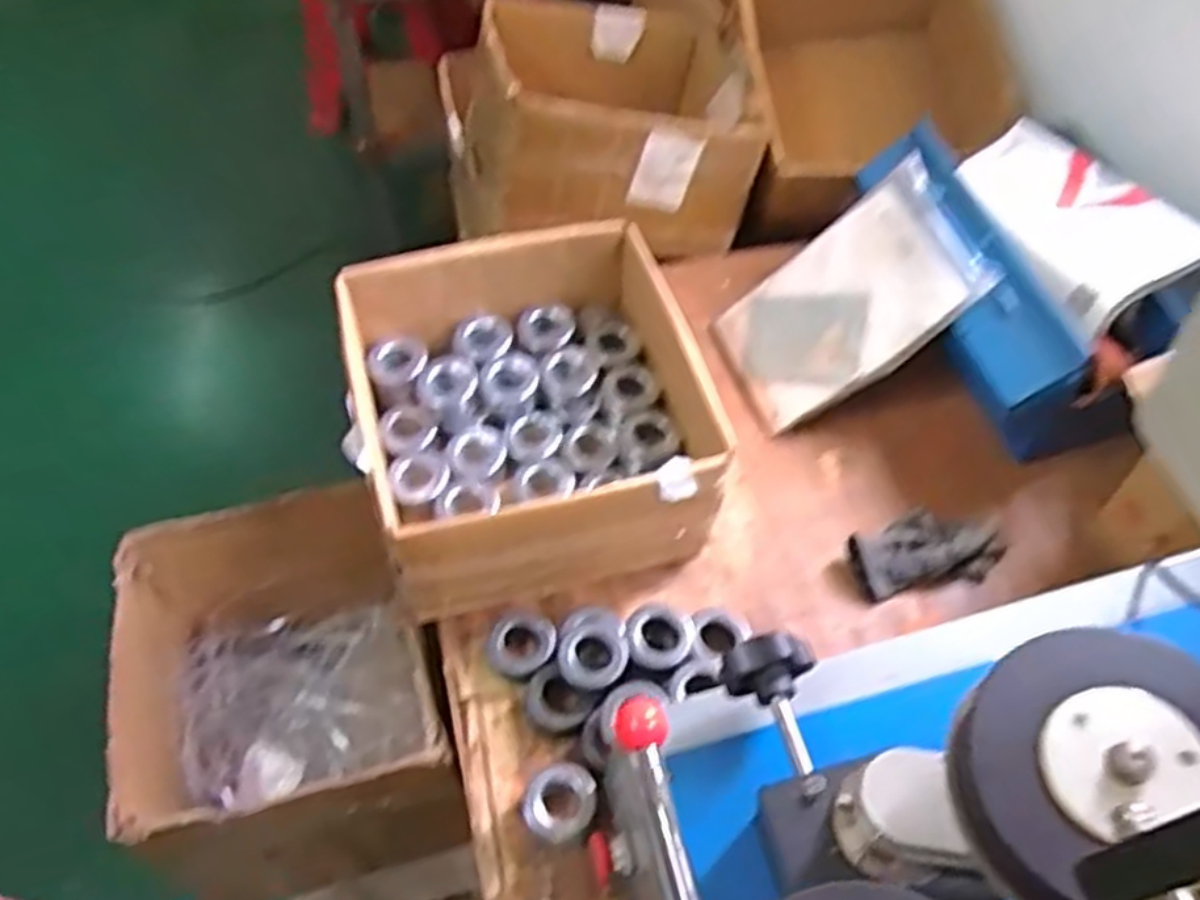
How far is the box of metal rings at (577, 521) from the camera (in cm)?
97.4
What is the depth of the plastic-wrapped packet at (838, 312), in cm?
107.4
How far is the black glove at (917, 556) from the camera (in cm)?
98.2
